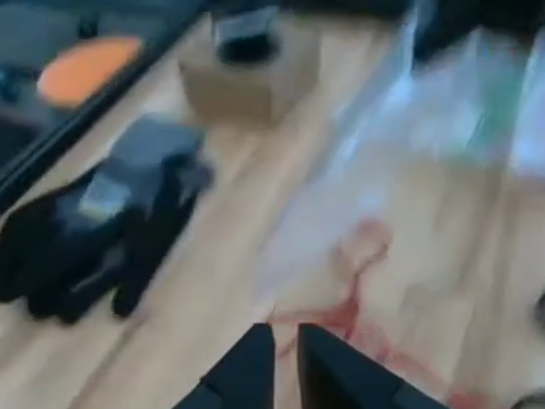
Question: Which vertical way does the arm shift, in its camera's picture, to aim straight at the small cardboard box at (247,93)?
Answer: up

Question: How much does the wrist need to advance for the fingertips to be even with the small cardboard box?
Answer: about 15.0 inches

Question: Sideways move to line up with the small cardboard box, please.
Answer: 0.4 inches to the left

